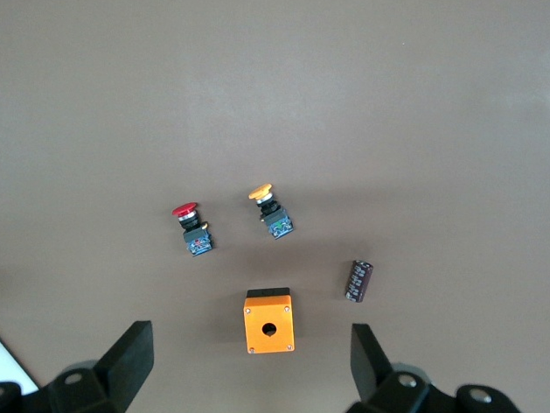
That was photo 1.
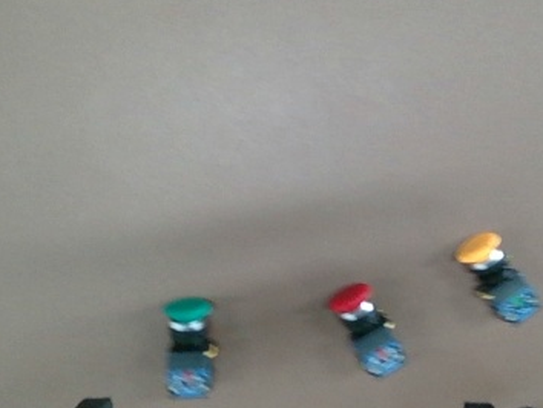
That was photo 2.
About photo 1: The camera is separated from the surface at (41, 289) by 56.7 centimetres.
